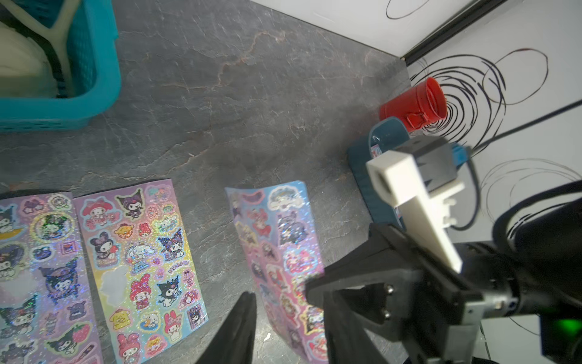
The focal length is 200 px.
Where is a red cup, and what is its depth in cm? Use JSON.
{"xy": [419, 106], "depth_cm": 45.3}
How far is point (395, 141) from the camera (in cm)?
48.6
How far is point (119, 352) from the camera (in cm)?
20.2
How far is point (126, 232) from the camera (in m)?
0.22
